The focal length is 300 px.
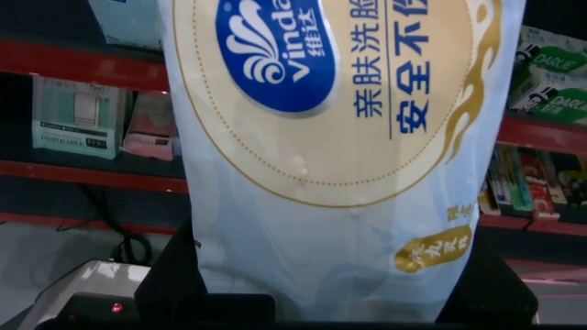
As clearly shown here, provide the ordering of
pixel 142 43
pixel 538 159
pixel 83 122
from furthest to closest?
pixel 538 159
pixel 83 122
pixel 142 43

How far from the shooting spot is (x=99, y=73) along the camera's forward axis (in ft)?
1.168

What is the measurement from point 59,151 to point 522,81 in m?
0.889

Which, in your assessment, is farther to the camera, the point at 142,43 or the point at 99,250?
the point at 99,250

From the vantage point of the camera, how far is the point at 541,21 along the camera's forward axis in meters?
0.432

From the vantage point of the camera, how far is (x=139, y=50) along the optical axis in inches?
13.49

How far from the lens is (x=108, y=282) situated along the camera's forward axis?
2.776 ft

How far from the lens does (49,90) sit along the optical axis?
644 mm

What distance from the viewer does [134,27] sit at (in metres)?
0.309

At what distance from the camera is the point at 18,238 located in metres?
1.046

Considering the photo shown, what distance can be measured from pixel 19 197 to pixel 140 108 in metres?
0.635

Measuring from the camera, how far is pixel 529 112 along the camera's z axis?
1.357 ft

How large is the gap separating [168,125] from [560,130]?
2.390 feet

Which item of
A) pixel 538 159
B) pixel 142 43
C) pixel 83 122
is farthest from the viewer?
pixel 538 159

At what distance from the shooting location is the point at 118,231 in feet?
3.433

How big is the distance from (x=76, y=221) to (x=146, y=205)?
0.217 metres

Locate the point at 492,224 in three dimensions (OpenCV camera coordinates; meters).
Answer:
(0.569, 0.166, 0.849)

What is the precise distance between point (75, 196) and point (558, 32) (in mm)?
1263

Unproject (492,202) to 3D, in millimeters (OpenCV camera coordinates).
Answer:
(553, 102, 828)

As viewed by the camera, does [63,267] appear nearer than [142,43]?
No

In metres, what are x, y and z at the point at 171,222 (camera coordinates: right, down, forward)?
(-0.416, 0.202, 1.069)

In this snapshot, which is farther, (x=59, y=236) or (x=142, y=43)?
(x=59, y=236)

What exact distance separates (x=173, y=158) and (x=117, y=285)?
0.425 meters
